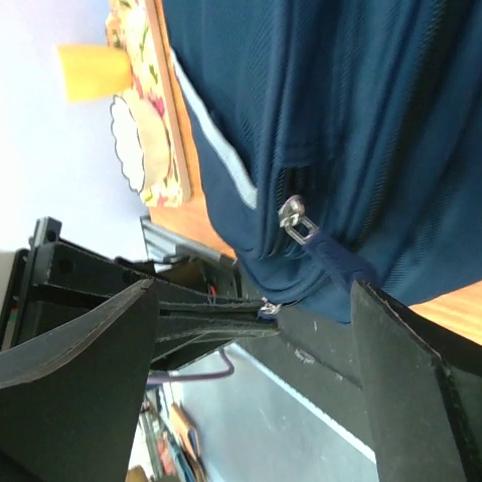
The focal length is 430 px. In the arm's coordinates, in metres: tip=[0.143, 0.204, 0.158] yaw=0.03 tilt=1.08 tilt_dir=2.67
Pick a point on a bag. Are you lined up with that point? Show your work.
Bag: at (423, 130)
Going straight down, the gripper lands at: (320, 263)
Gap right in the picture ~ 0.022 m
Gap up in the picture ~ 0.052 m
Picture right, in the arm's axes = (cos(yaw), sin(yaw)) = (cos(0.03), sin(0.03)) = (1.000, 0.030)
Picture up, in the arm's axes = (-sin(yaw), cos(yaw)) = (-0.030, 1.000)
Move = gap right * picture right + gap up * picture up = 0.022 * (1.000, 0.030) + 0.052 * (-0.030, 1.000) = (0.020, 0.053) m
New position = tip + move = (0.143, 0.204) + (0.020, 0.053) = (0.163, 0.257) m
Distance to move = sqrt(0.020**2 + 0.053**2) = 0.057 m
Lined up (within 0.02 m)? 0.057 >= 0.02, so no
